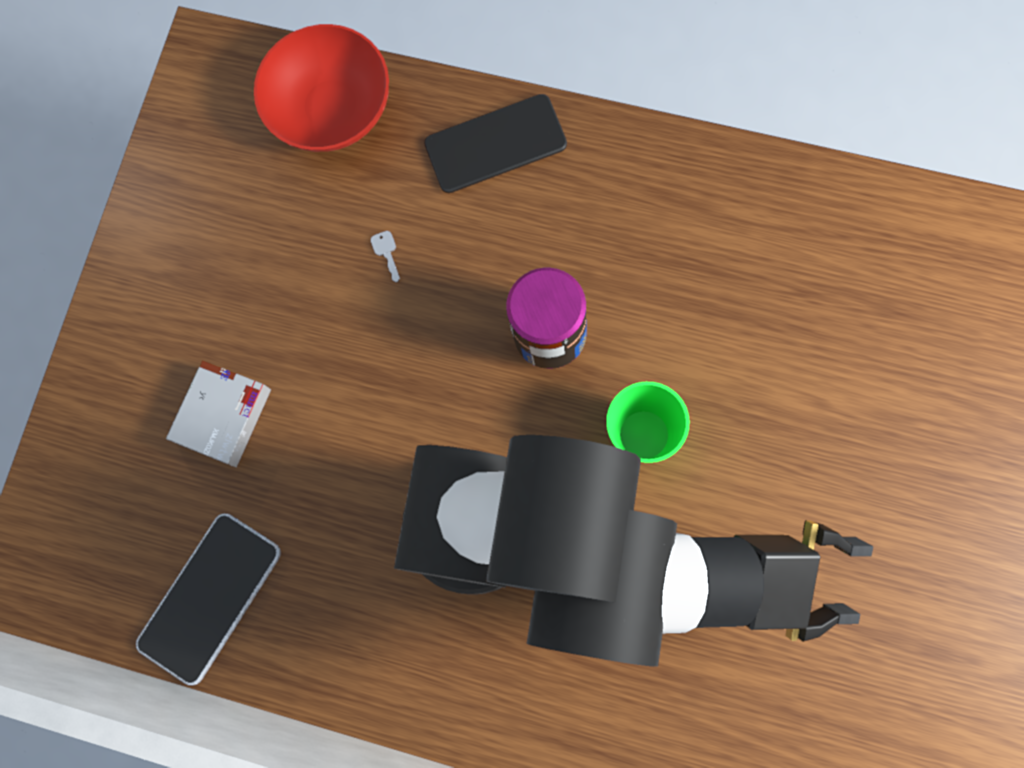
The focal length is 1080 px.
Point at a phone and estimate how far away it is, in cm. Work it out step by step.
Pixel: (495, 143)
Edges: (433, 166), (557, 120)
Apparent span = sqrt((557 - 433)^2 + (166 - 120)^2) = 132 px
Actual span ≈ 14.0 cm
Depth = focal length * actual span / apparent span = 1080 * 14.0 / 132 = 114.5 cm
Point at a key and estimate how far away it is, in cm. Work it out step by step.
Pixel: (385, 250)
Edges: (380, 233), (396, 281)
Apparent span = sqrt((396 - 380)^2 + (281 - 233)^2) = 51 px
Actual span ≈ 5.5 cm
Depth = focal length * actual span / apparent span = 1080 * 5.5 / 51 = 116.5 cm
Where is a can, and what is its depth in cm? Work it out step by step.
Pixel: (547, 317)
Edges: (508, 318), (585, 318)
Apparent span = 585 - 508 = 77 px
Actual span ≈ 7.1 cm
Depth = focal length * actual span / apparent span = 1080 * 7.1 / 77 = 99.6 cm
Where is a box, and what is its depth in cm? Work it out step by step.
Pixel: (219, 413)
Edges: (201, 452), (236, 374)
Apparent span = sqrt((236 - 201)^2 + (452 - 374)^2) = 85 px
Actual span ≈ 8.5 cm
Depth = focal length * actual span / apparent span = 1080 * 8.5 / 85 = 108.0 cm
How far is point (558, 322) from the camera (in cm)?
99.6
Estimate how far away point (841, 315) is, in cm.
109.1
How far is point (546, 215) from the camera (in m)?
1.135
